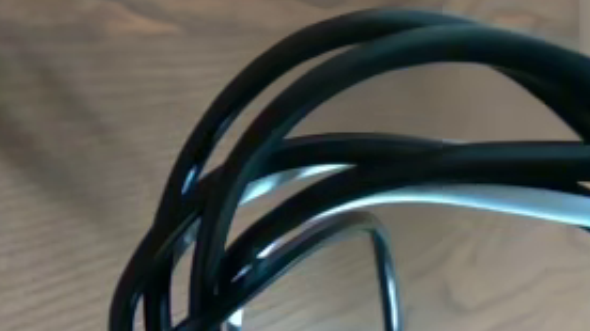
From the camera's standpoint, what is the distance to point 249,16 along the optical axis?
0.352m

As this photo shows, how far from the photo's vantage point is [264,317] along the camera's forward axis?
1.148 feet

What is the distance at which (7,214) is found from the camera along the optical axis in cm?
23.9

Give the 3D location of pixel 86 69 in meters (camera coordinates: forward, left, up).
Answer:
(0.270, 0.082, 0.038)

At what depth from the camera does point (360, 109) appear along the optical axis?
1.425 ft

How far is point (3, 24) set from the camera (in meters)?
0.242

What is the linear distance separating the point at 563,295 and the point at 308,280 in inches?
18.88

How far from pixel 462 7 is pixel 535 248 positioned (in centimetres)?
26.0

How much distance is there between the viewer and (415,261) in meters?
0.486

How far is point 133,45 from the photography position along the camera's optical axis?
11.44 inches

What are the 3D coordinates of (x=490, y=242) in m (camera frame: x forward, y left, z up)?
(0.599, -0.164, -0.066)

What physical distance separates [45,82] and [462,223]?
1.252ft

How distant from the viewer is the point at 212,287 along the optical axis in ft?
0.377

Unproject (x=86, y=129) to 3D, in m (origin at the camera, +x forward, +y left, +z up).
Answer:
(0.269, 0.082, 0.014)

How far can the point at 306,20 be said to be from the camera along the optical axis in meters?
0.393
